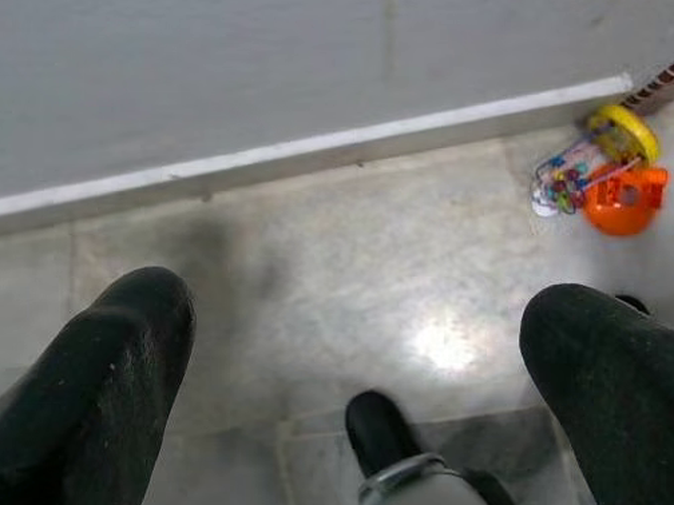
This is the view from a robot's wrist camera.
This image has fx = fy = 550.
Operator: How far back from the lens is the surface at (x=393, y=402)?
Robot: I'd estimate 65.7 cm.
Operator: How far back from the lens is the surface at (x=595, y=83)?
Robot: I'd estimate 59.7 cm.
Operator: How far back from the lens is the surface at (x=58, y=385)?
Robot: I'd estimate 6.1 cm.
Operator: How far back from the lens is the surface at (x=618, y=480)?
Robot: I'd estimate 7.9 cm.
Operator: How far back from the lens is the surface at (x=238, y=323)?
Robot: I'd estimate 67.6 cm.
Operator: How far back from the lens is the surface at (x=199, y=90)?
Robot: I'd estimate 44.4 cm.
